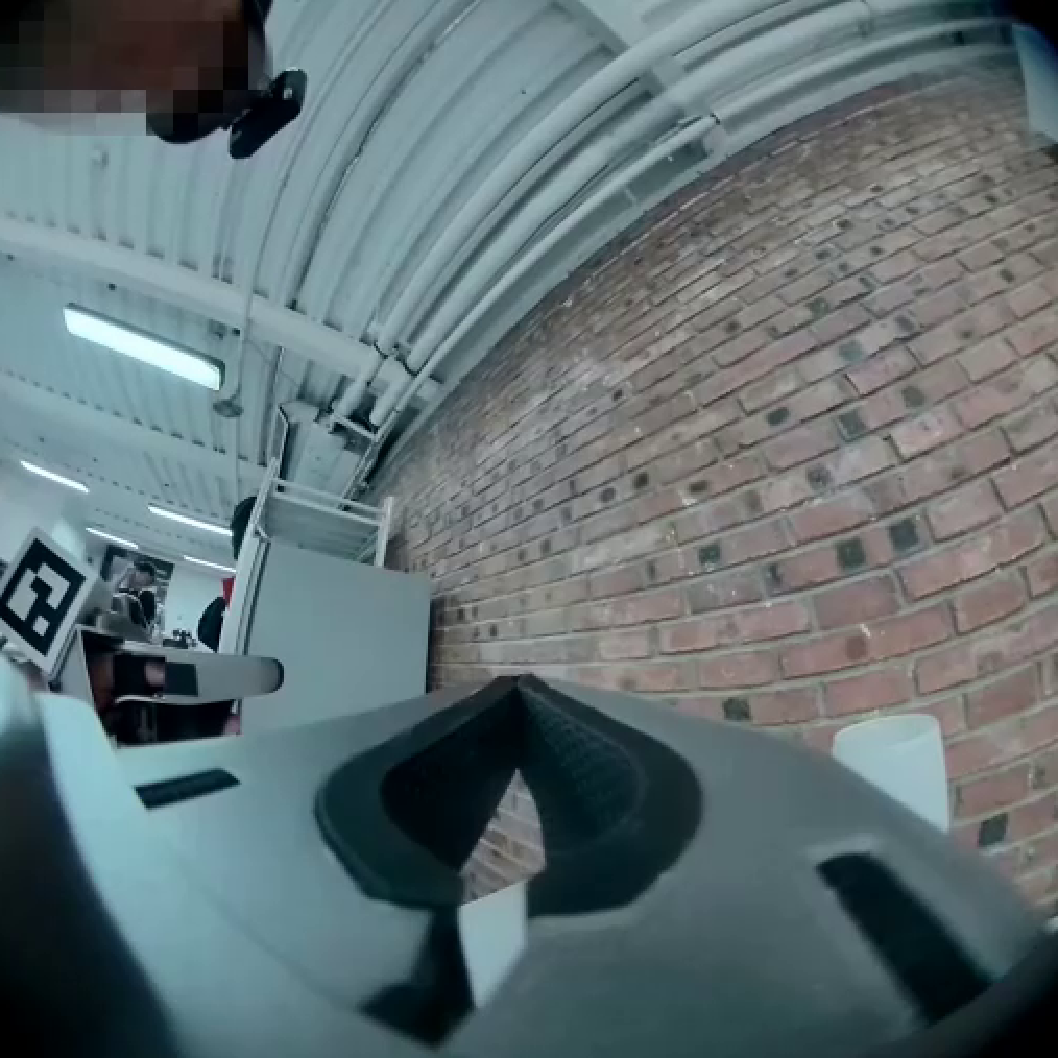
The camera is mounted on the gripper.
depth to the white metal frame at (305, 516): 137 centimetres
